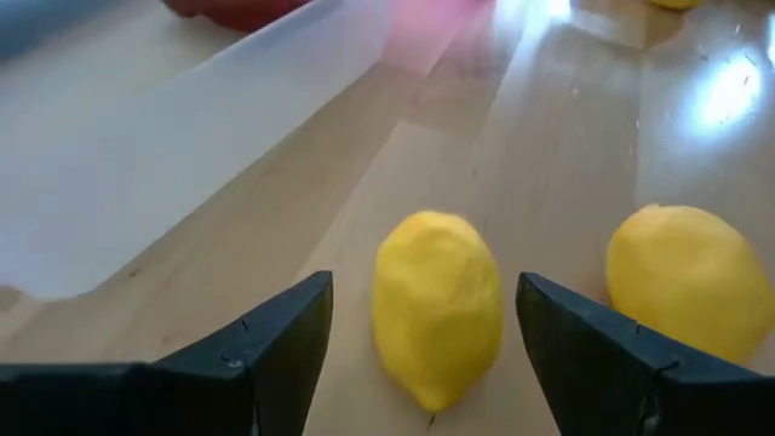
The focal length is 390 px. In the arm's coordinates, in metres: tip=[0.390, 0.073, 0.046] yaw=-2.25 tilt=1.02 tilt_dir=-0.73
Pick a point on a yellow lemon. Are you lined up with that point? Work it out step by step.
Yellow lemon: at (436, 302)
Where the gripper would land if lowered vertically: (420, 315)
Error right in the picture ≈ 0.005 m
Error up in the picture ≈ 0.004 m
Picture right, in the arm's axes = (cos(yaw), sin(yaw)) = (cos(-2.25), sin(-2.25)) = (-0.628, -0.778)
Picture up, in the arm's axes = (-sin(yaw), cos(yaw)) = (0.778, -0.628)
Move = error right * picture right + error up * picture up = 0.005 * (-0.628, -0.778) + 0.004 * (0.778, -0.628) = (0.000, -0.006) m
Target = tip + move = (0.390, 0.073) + (0.000, -0.006) = (0.390, 0.067) m
Distance to move = sqrt(0.000^2 + (-0.006)^2) = 0.006 m
Lined up (within 0.02 m)? 0.006 < 0.02, so yes
